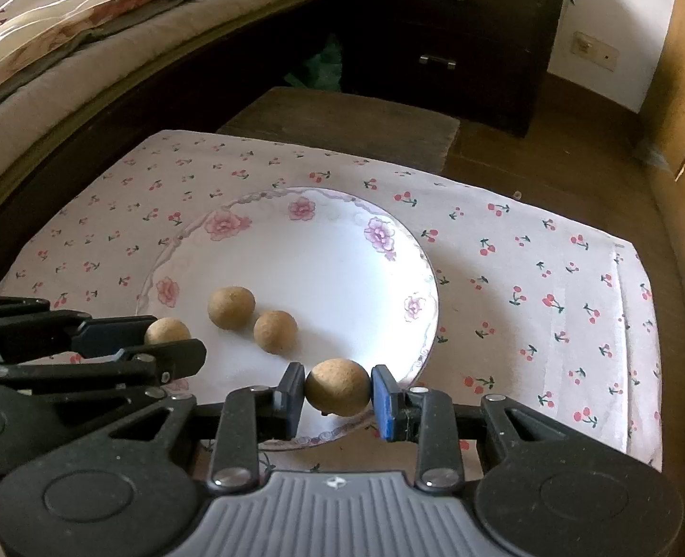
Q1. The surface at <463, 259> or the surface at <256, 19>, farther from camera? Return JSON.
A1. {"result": "surface at <256, 19>"}

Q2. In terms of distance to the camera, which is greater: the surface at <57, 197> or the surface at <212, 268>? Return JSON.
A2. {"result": "surface at <57, 197>"}

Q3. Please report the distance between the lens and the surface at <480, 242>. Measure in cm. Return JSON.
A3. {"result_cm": 26.3}

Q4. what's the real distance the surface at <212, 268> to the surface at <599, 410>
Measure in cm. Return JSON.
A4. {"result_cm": 28.3}

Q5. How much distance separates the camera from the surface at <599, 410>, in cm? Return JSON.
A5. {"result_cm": 17.6}

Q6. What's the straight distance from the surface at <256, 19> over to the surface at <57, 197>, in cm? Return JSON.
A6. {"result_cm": 48.0}

